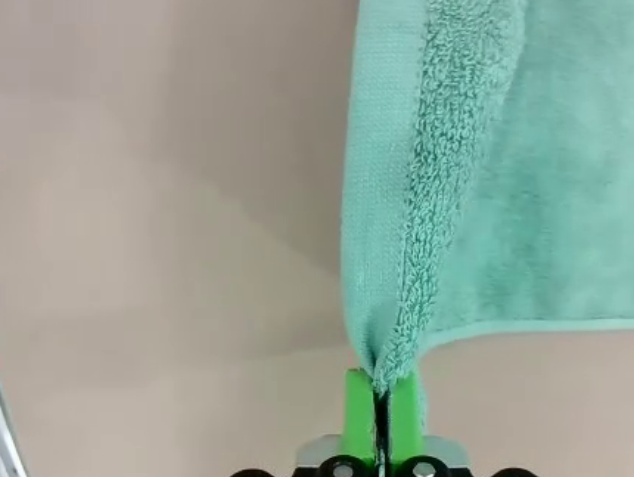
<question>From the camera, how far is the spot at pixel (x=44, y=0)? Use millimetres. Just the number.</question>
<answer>210</answer>
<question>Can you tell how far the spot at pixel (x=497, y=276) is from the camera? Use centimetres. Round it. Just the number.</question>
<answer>26</answer>
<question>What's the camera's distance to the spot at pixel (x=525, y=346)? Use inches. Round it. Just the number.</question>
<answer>11</answer>
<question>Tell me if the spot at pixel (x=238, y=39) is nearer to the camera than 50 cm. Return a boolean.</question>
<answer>true</answer>
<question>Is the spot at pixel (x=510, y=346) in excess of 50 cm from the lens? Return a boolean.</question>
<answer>false</answer>
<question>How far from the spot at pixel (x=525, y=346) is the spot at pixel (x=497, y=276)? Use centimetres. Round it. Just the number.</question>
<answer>5</answer>
